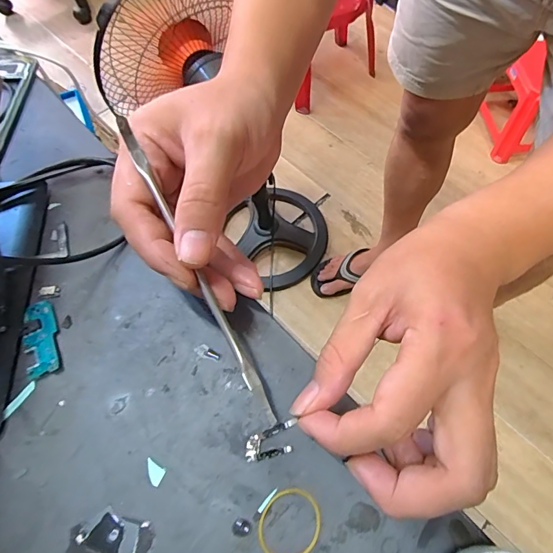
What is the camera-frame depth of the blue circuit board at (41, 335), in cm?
22.7
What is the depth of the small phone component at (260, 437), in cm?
20.5
